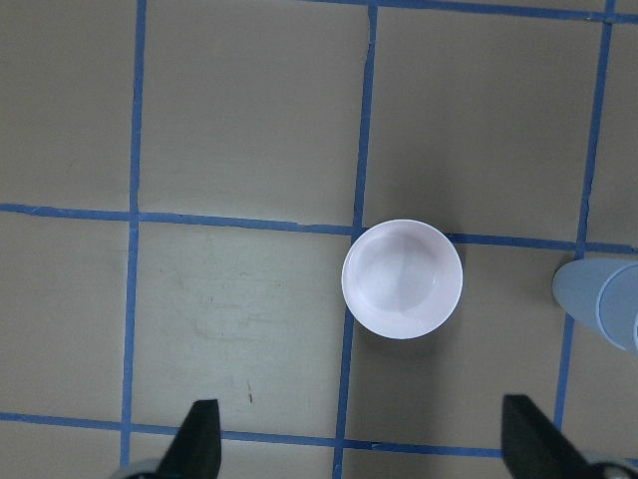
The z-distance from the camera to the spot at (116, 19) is 476mm.
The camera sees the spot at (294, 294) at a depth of 501mm.
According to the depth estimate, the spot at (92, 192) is 493mm from the camera.
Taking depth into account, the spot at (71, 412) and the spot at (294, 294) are 284mm apart.
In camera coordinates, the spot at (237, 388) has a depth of 511mm.
